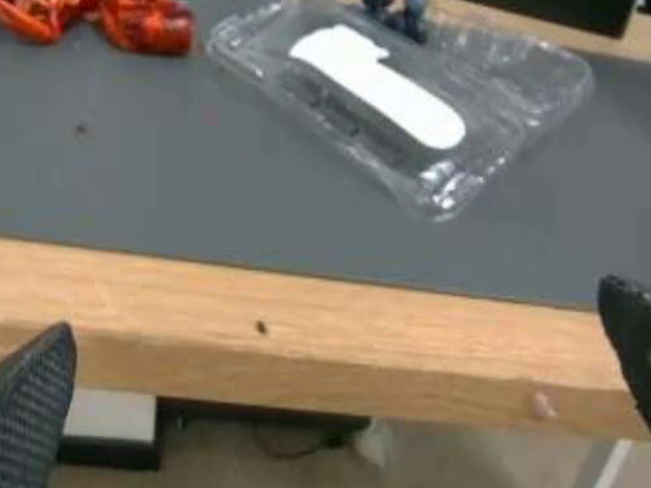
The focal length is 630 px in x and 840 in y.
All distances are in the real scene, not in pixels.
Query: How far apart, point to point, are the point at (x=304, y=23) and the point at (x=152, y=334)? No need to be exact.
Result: 28 cm.
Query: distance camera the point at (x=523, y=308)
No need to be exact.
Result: 30 cm.
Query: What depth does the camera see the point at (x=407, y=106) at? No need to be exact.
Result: 38 cm.
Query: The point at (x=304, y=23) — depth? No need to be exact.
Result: 46 cm.
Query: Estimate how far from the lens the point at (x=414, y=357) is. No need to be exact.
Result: 26 cm.
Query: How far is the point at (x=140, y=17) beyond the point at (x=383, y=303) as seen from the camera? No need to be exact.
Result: 14 cm.
